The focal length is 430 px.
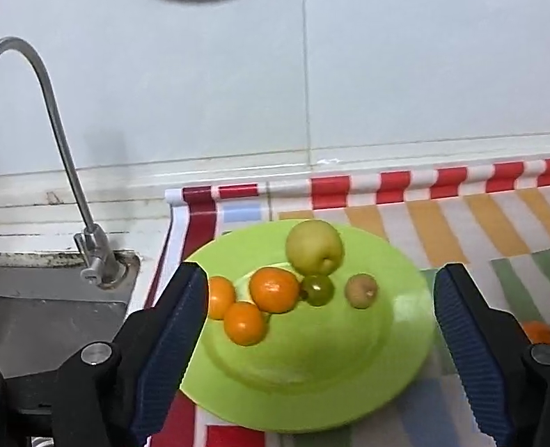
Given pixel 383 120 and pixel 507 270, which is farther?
pixel 383 120

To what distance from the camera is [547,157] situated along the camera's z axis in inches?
17.13

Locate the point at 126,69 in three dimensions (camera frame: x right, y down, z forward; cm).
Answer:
(-15.1, -14.7, 38.8)

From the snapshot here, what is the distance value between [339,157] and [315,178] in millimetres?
38

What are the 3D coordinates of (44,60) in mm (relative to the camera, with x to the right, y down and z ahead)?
(-245, -158, 376)

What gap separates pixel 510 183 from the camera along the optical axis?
17.76 inches

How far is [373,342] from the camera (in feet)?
1.03

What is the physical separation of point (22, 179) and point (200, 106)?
0.25 m

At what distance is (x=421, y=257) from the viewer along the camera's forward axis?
39.0 cm

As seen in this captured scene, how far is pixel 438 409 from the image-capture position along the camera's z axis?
263 millimetres

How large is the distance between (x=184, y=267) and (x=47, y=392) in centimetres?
5.4

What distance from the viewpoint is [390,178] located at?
43.8cm

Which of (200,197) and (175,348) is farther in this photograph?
(200,197)

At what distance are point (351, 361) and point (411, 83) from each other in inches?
10.92

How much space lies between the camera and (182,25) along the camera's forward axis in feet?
1.19

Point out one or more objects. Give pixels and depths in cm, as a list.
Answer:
- small green fruit (317, 290): 34.0 cm
- green plate (326, 384): 28.8 cm
- kiwi (361, 290): 33.4 cm
- green apple (314, 246): 35.5 cm

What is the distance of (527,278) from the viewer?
0.35 metres

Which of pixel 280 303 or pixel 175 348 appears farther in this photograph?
pixel 280 303
